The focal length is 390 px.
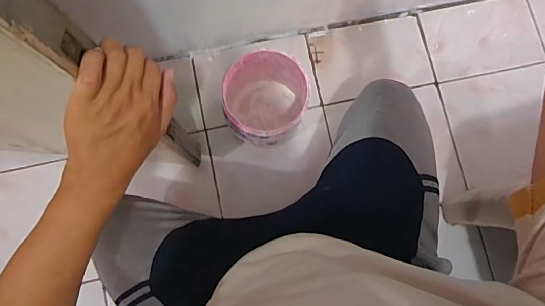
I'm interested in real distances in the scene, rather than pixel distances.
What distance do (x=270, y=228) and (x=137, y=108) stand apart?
1.189ft

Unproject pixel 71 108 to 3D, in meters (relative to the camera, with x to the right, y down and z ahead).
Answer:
(-0.182, -0.041, 0.349)

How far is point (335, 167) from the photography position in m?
0.67

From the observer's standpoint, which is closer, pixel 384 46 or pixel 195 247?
pixel 195 247

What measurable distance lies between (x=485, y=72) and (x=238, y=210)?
2.373 feet

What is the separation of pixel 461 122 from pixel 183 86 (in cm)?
73.9

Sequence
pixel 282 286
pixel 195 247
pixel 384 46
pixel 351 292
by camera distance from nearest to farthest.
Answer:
pixel 351 292 → pixel 282 286 → pixel 195 247 → pixel 384 46

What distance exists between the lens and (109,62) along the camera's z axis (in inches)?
13.68

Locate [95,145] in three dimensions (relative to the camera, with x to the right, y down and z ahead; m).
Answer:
(-0.167, -0.007, 0.363)

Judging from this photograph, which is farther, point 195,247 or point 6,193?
point 6,193

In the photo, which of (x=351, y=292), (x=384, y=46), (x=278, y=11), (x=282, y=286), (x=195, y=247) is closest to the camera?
(x=351, y=292)

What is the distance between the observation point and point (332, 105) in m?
0.98

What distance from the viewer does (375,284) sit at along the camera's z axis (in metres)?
0.34

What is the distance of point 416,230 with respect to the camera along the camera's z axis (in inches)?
23.50

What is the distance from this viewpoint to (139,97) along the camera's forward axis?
365 mm

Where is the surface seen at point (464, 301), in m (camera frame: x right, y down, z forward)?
(0.136, 0.105, 0.273)

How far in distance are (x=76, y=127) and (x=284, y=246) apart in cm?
29.9

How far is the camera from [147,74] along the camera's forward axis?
376mm

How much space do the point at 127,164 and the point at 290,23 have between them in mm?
703

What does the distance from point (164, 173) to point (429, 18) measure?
80.6 centimetres

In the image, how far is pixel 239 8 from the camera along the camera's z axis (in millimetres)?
829

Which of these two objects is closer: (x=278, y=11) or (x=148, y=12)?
(x=148, y=12)

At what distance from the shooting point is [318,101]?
0.98 meters
